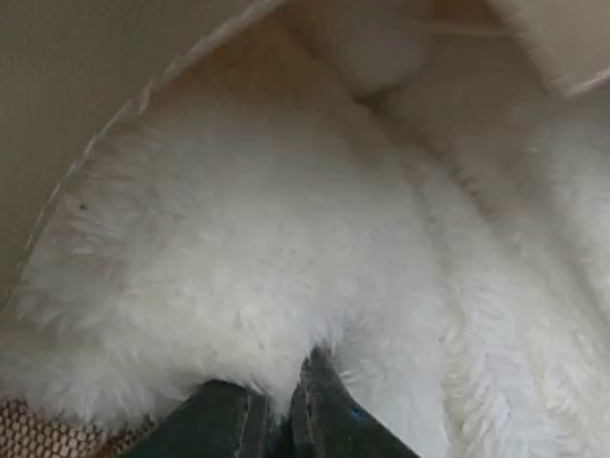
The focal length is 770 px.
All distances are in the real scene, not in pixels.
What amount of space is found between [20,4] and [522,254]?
0.11 m

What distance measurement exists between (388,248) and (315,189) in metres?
0.02

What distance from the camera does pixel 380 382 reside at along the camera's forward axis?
130 millimetres

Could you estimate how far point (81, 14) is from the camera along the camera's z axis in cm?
8.5

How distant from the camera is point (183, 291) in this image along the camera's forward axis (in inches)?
4.40

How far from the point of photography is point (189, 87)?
0.12 meters

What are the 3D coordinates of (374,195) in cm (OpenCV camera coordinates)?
(1.3, -0.6, 14.3)

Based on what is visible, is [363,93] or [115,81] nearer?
[115,81]

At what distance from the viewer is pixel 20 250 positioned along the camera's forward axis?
0.321 ft

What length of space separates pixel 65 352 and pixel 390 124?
0.284ft

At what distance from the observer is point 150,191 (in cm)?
11.4

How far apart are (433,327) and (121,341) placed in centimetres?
6.0

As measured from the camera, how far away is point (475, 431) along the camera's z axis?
0.14 m

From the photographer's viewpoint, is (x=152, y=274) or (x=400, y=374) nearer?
(x=152, y=274)

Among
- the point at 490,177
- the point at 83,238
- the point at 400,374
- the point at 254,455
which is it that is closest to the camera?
the point at 254,455

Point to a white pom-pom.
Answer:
(368,42)

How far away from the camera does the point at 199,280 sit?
0.373ft

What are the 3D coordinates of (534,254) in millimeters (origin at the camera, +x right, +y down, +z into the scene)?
(46, 5, 157)
